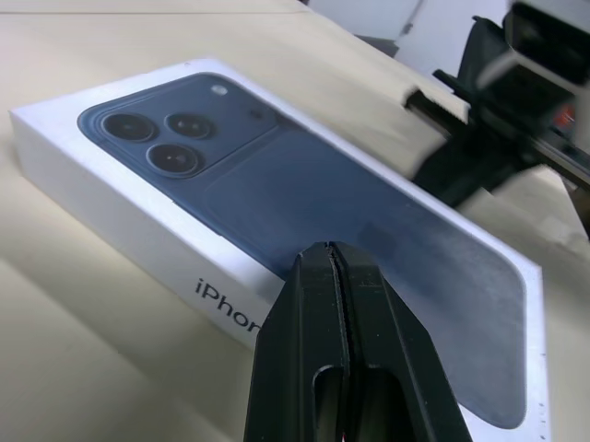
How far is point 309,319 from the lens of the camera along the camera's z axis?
2.51 inches

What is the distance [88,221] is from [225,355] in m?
0.060

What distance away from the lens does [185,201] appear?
0.104 meters

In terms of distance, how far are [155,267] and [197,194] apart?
0.084ft

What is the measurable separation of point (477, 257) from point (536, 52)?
3.64 inches

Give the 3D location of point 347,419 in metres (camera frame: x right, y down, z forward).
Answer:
(0.009, 0.034, 0.061)

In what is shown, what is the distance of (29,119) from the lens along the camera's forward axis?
0.350 feet

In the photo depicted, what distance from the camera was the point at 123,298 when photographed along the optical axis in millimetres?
104

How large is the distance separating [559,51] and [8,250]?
8.14 inches

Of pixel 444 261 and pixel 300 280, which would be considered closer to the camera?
pixel 300 280

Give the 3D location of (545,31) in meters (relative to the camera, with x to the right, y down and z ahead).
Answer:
(0.099, -0.076, 0.142)

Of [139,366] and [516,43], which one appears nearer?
[139,366]

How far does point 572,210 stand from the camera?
35.4 cm

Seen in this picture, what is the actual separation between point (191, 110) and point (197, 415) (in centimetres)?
10.5

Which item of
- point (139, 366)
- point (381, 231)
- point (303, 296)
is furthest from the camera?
point (381, 231)

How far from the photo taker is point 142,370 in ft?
0.303

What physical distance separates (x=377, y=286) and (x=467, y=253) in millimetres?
87

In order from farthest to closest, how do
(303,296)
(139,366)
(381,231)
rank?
(381,231) → (139,366) → (303,296)

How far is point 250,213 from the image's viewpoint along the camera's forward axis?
0.112 m

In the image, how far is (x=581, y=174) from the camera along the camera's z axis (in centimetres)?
16.3

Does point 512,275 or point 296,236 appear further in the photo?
point 512,275

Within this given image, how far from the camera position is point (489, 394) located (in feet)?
0.327

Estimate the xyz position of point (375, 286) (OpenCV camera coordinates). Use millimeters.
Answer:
(16, 13, 73)
